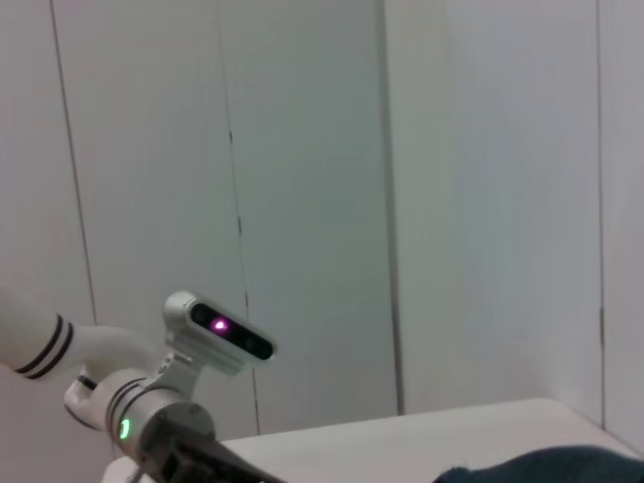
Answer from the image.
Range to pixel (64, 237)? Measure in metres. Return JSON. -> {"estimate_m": 1.374}
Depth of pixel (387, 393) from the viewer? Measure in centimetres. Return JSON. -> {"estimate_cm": 150.2}
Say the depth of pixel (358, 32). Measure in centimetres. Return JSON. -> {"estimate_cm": 127.2}
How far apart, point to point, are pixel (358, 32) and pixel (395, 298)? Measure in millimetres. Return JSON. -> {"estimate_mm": 585}
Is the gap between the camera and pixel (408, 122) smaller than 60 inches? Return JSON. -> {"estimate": true}
